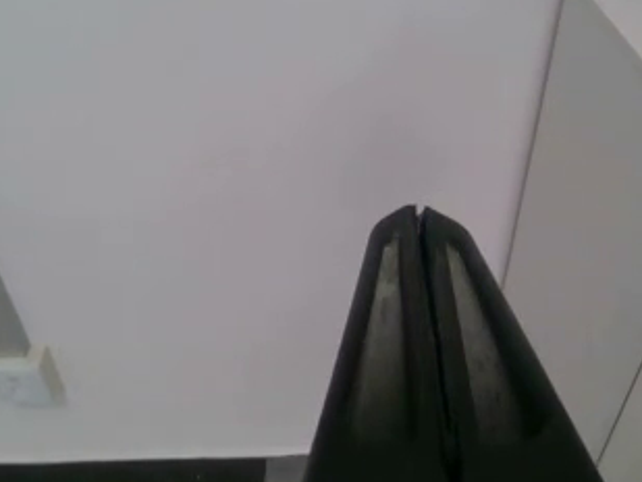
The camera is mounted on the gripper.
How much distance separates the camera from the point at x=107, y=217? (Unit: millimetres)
That's 597 millimetres.

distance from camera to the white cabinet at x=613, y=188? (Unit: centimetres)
40.1 centimetres, roughly.

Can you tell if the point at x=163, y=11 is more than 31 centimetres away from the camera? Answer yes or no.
yes

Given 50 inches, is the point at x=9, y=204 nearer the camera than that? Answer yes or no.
yes

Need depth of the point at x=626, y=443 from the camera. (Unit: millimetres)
Approximately 437 millimetres.

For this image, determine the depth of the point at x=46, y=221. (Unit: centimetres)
About 59.8 centimetres from the camera.

